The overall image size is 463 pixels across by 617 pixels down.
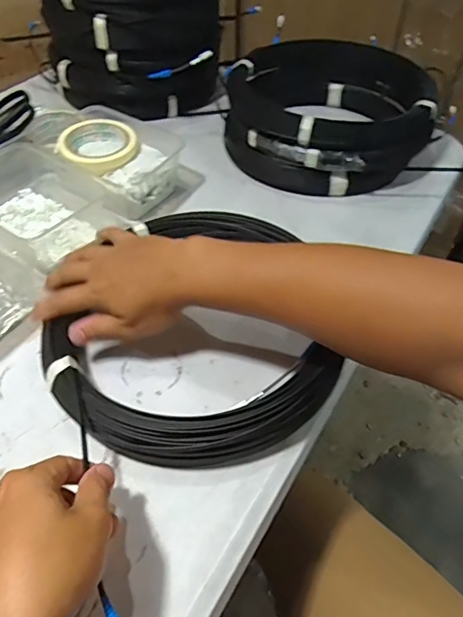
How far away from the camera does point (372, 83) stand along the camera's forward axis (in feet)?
2.456

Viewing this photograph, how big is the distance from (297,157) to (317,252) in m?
0.302

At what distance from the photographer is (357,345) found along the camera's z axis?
0.349 m

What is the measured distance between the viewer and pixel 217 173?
691mm

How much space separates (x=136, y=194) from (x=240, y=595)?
83.3 centimetres

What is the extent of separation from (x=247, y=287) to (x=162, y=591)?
0.762 feet

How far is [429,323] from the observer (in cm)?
30.4

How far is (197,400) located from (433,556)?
2.988ft

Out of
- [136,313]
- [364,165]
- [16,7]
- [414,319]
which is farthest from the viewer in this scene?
[16,7]

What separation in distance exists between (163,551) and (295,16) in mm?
1423

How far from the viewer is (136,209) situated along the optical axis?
0.613 m

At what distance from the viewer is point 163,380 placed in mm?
468

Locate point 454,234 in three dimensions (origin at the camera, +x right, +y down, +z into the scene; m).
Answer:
(0.694, -0.231, 1.486)

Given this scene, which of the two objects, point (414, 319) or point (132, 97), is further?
point (132, 97)

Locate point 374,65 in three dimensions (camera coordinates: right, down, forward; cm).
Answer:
(21.9, -37.2, 73.2)

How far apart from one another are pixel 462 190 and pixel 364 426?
75.1 cm

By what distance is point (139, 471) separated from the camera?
0.407 metres

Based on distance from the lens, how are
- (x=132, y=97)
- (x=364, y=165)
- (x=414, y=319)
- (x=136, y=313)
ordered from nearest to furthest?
1. (x=414, y=319)
2. (x=136, y=313)
3. (x=364, y=165)
4. (x=132, y=97)

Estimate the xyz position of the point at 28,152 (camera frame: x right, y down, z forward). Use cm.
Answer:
(-25.9, -19.9, 61.5)

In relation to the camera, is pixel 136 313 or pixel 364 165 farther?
pixel 364 165

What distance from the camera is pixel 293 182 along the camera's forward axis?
66.0 centimetres

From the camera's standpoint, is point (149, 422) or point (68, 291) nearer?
point (149, 422)

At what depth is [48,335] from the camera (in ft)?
1.516
